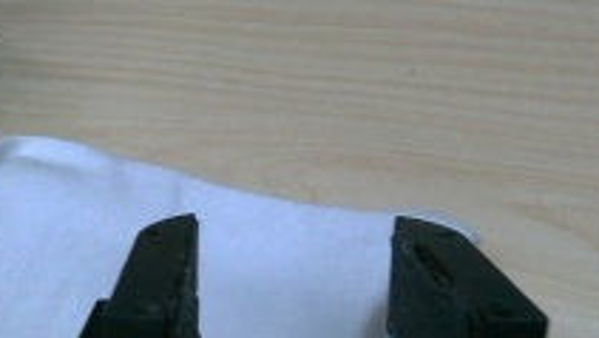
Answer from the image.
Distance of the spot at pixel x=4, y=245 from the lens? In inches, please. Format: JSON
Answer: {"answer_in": 7.1}
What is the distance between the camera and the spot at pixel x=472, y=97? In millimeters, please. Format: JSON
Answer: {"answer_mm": 236}
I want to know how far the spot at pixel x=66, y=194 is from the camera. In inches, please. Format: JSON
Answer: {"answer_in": 7.5}
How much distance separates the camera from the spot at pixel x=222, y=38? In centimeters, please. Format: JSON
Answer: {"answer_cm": 26.6}
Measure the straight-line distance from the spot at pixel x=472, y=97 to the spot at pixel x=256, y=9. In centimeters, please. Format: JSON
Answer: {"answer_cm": 10.2}
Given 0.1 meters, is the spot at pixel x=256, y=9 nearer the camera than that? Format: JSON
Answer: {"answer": false}
